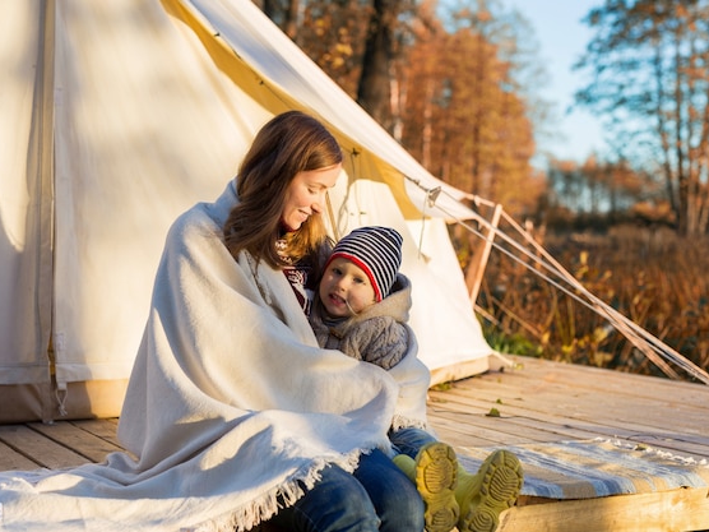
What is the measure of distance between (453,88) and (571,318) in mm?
23434

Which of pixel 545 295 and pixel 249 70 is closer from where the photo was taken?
pixel 249 70

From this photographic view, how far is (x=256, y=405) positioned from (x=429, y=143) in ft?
88.5

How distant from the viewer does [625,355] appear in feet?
20.5

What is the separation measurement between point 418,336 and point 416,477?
2.31m

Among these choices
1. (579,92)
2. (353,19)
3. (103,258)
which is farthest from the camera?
(579,92)

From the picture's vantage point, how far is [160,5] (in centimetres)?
383

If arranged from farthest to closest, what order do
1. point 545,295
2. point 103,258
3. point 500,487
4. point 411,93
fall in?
point 411,93 → point 545,295 → point 103,258 → point 500,487

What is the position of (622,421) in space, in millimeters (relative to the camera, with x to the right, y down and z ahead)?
(1042, 604, 3909)

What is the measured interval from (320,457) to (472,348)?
2.88 metres

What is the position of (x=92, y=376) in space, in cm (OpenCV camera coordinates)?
(-93, 39, 356)

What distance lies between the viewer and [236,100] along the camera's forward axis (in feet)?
13.2

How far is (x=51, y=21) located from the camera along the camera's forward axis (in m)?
3.67

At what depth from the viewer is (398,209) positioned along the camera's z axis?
4627mm

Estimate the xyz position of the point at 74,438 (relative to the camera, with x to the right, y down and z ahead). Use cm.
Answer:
(-92, 56, 329)

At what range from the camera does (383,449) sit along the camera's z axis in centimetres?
222

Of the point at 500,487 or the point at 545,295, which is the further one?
the point at 545,295

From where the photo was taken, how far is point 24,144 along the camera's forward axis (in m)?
3.62

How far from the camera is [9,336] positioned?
353cm

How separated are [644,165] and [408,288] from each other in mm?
21402

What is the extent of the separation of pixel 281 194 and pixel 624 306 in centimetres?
496

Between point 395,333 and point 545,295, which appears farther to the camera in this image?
point 545,295

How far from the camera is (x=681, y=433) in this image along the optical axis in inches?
146
